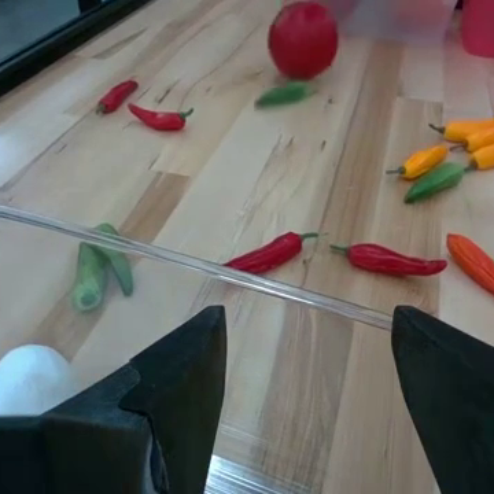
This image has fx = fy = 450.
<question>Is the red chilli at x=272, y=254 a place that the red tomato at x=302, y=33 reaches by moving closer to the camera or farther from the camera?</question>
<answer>closer</answer>
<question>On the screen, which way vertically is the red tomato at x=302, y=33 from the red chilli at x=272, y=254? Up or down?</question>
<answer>up</answer>
